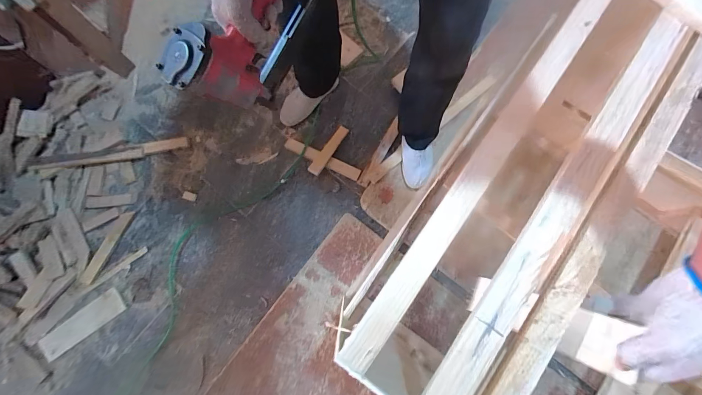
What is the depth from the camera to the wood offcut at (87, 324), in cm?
94.6
